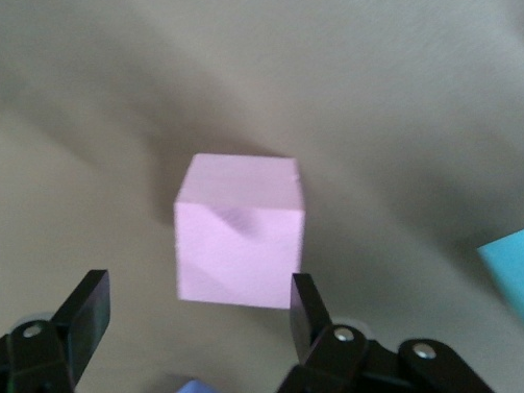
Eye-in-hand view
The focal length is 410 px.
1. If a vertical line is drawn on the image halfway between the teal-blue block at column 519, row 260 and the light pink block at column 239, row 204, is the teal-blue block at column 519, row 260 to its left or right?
Right.
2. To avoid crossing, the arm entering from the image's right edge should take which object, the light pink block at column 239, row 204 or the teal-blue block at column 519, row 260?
The teal-blue block.
